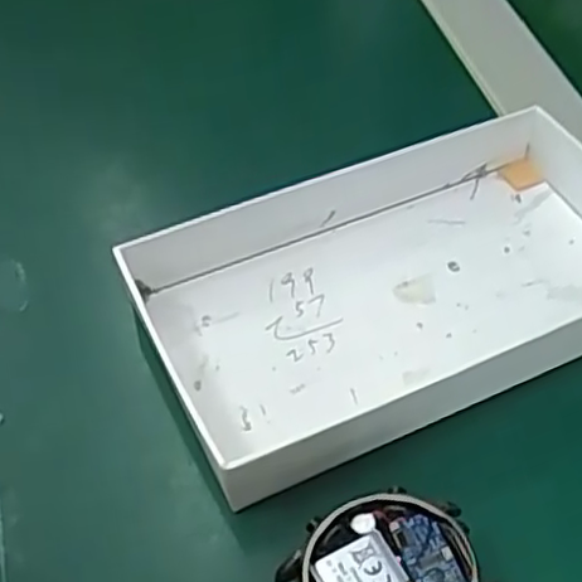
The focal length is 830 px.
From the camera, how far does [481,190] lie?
339 millimetres

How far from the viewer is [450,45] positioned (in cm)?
66.6

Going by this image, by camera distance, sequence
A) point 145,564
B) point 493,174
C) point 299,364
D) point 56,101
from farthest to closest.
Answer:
point 56,101 > point 493,174 > point 299,364 > point 145,564

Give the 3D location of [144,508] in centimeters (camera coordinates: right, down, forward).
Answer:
(-4.5, 6.6, 25.2)

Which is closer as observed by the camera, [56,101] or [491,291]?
[491,291]

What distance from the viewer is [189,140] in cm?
76.5

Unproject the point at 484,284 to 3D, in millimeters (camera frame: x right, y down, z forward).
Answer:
(71, -3, 303)

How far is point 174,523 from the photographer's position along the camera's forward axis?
0.816 ft

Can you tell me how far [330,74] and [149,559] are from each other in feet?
1.754

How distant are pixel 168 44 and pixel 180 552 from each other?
487mm

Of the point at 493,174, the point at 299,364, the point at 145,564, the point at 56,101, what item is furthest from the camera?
the point at 56,101

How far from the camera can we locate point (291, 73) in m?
0.702

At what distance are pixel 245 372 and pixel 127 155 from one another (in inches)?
20.39

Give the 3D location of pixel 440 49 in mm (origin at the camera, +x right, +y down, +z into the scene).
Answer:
(119, -189, 673)

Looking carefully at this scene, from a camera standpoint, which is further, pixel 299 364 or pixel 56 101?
pixel 56 101

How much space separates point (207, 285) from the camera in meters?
0.311

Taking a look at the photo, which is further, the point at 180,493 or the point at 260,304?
the point at 260,304

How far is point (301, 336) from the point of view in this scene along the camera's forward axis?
29.2 centimetres

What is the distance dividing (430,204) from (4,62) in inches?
16.78

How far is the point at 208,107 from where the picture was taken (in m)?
0.730

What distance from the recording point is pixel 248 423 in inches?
10.56

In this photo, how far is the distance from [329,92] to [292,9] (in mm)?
99

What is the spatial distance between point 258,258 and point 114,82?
0.412 meters
